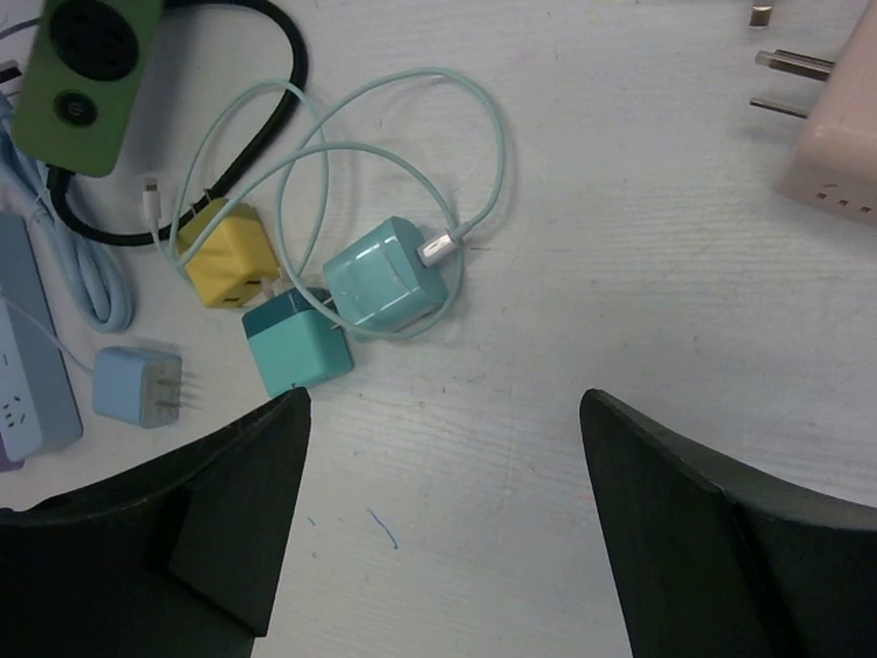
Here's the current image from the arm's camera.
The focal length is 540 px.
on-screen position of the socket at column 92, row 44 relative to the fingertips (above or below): Above.
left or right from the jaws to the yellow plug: Left.
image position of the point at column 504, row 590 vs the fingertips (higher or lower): Lower.
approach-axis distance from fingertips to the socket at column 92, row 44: 20.6 cm.
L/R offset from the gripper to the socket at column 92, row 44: Left 18.1 cm.
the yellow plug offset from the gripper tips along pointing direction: 11.6 cm.
